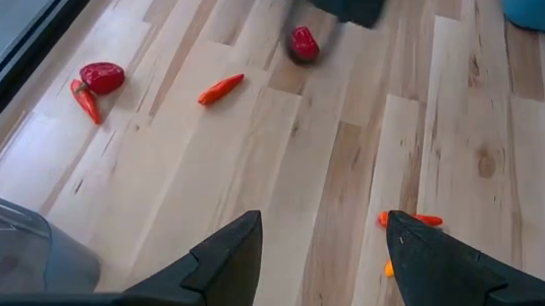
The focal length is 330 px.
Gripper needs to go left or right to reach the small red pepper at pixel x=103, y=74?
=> My answer: left.
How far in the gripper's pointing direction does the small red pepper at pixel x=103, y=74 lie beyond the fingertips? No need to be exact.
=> About 235 millimetres, forward only.
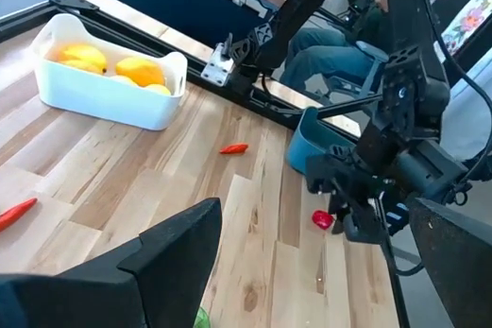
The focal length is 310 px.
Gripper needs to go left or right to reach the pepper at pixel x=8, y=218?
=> My answer: left.
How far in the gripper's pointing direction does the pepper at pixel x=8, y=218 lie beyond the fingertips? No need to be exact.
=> About 179 millimetres, forward only.
